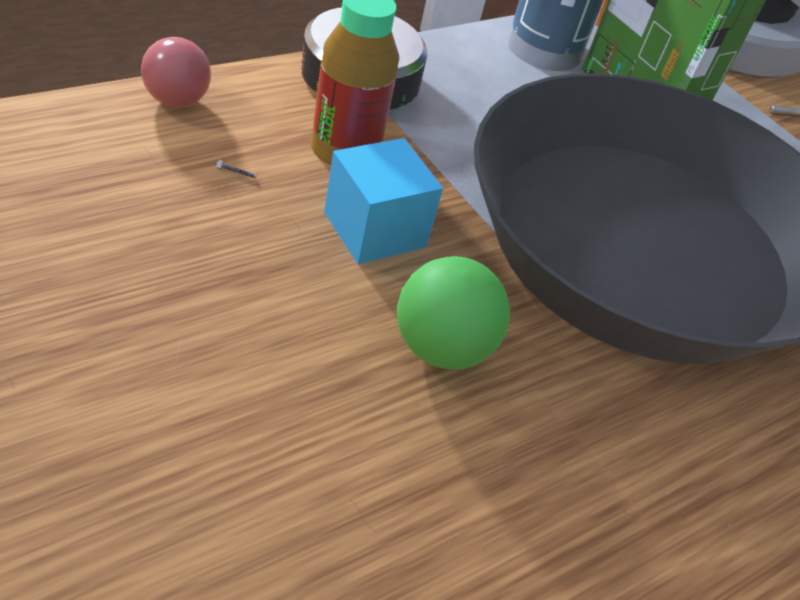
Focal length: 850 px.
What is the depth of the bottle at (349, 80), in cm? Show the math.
Physical size ≈ 4.4 cm
Edges: (319, 76), (393, 87)
Size in pixels = sqrt((393 - 319)^2 + (87 - 76)^2) = 75 px
Depth = focal length * physical size / size in pixels = 850 * 4.4 / 75 = 49.9 cm
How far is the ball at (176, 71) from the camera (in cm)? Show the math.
Physical size ≈ 4.2 cm
Edges: (176, 37), (176, 107)
Size in pixels = 107 - 37 = 70 px
Depth = focal length * physical size / size in pixels = 850 * 4.2 / 70 = 51.0 cm
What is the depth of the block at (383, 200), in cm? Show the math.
Physical size ≈ 6.3 cm
Edges: (369, 145), (397, 254)
Size in pixels = sqrt((397 - 369)^2 + (254 - 145)^2) = 113 px
Depth = focal length * physical size / size in pixels = 850 * 6.3 / 113 = 47.4 cm
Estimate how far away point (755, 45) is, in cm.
68.7
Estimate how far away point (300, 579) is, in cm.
35.1
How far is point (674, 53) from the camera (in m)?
0.588
